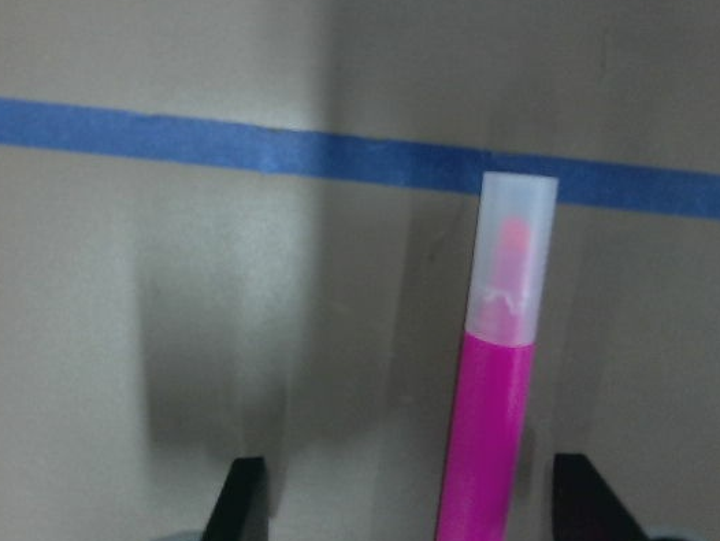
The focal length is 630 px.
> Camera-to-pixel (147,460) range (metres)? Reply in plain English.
0.154 m, roughly.
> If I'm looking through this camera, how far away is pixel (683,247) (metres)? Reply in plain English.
Close to 0.146 m.
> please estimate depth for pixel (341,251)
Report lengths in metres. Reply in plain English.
0.145 m.
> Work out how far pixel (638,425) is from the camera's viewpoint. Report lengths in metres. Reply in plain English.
Looks like 0.155 m.
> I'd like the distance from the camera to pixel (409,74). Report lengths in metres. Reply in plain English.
I'd say 0.137 m.
